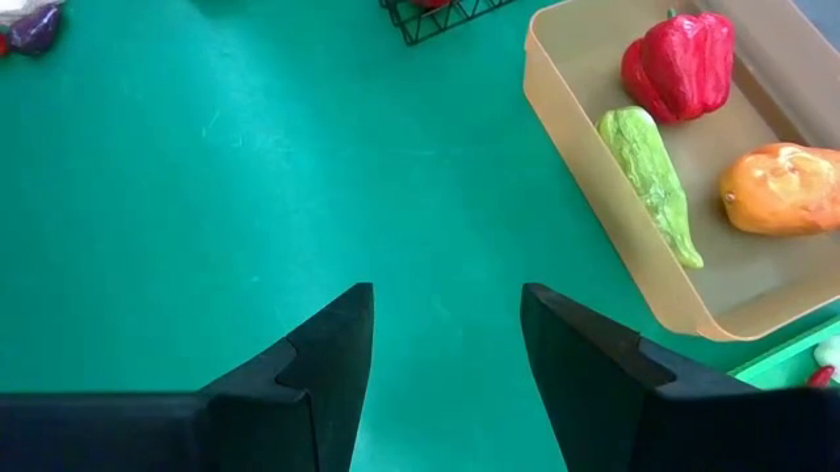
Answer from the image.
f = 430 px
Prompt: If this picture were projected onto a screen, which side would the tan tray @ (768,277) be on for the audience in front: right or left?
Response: Right

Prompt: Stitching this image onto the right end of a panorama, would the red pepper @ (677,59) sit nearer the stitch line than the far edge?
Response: No

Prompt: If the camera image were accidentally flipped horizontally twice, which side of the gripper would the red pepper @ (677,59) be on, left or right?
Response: Right

